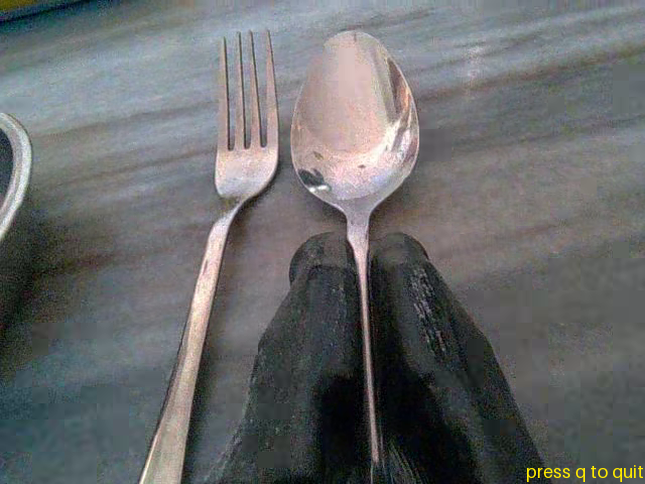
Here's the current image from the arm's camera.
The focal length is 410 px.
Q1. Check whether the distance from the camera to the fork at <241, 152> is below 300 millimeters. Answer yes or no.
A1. yes

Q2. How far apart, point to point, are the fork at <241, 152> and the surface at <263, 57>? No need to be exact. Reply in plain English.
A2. Close to 63 millimeters.

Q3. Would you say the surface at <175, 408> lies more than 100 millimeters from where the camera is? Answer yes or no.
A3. no

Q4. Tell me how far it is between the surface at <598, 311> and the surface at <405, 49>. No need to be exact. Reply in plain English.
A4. About 121 millimeters.

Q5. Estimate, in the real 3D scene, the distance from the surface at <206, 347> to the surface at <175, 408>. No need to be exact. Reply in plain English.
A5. About 14 millimeters apart.

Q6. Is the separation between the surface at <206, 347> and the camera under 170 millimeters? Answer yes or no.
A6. yes

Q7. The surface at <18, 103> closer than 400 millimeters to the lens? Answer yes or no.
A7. yes

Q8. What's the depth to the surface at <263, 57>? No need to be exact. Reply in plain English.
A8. Close to 172 millimeters.

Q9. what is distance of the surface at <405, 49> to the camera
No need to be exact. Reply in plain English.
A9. 162 millimeters.

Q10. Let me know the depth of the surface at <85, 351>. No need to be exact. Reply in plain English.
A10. Maybe 98 millimeters.

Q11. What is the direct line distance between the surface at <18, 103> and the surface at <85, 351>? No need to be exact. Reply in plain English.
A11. Around 151 millimeters, point to point.

